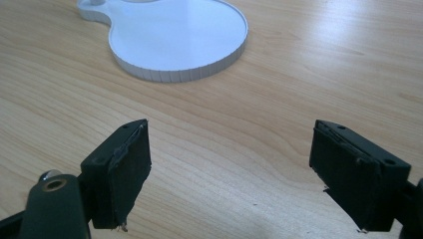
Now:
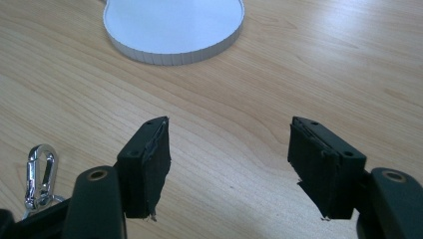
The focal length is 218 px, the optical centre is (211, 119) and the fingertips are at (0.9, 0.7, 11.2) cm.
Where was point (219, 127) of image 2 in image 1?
[235, 142]
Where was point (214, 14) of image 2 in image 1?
[219, 30]
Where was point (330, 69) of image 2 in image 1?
[340, 76]
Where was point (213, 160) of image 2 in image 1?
[232, 177]
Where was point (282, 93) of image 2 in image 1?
[295, 103]
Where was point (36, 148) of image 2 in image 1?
[45, 175]
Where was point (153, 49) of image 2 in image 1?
[159, 66]
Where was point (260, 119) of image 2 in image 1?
[276, 130]
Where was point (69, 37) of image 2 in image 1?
[75, 60]
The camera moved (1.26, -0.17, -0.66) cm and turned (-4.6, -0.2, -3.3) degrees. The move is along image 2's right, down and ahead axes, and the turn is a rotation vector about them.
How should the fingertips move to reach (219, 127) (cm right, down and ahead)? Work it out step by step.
In image 1: (235, 142)
Lens distortion: small
Without the rotation = (235, 142) rotated by (4.6, 0.2, 3.3) degrees = (235, 126)
Shift in x = 235 − 219 = 16 px
Pixels from centre = 235 − 211 = 24 px
Depth = (focal length × move right − pixels from centre × move ahead) / shift = (218 × 1.26 − 24 × (-0.66)) / 16 = (274.68 − (-15.84)) / 16 = 290.52 / 16 = 18.2 cm
Right of the camera = (x − centre x) × depth / focal length = (219 − 211) × 18.2 / 218 = 0.7 cm
Down from the camera = (y − centre y) × depth / focal length = (127 − 119) × 18.2 / 218 = 0.7 cm
Offset = (right, down, depth) − fingertips = (0.7, 0.7, 18.2) − (0.9, 0.7, 11.2) = (-0.2, 0.0, 7.0) cm
Between the fingers? no
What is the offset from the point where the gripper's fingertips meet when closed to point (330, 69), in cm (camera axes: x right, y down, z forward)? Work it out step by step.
In image 1: (340, 76)
Lens distortion: small
Without the rotation = (340, 76) rotated by (4.6, 0.2, 3.3) degrees = (346, 65)
Shift in x = 346 − 330 = 16 px
Pixels from centre = 346 − 211 = 135 px
Depth = (focal length × move right − pixels from centre × move ahead) / shift = (218 × 1.26 − 135 × (-0.66)) / 16 = (274.68 − (-89.1)) / 16 = 363.78 / 16 = 22.7 cm
Right of the camera ≈ 12.5 cm
Down from the camera ≈ -5.3 cm
Offset = (right, down, depth) − fingertips = (12.5, -5.3, 22.7) − (0.9, 0.7, 11.2) = (11.6, -6.0, 11.5) cm
Between the fingers? no
